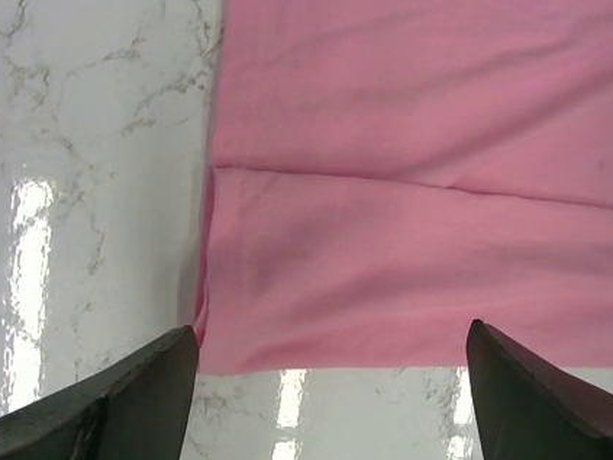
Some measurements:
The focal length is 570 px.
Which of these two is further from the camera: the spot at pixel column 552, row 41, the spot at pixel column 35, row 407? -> the spot at pixel column 552, row 41
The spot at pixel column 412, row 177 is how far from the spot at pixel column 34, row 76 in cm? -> 20.2 cm
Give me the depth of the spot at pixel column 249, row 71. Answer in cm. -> 30.4 cm
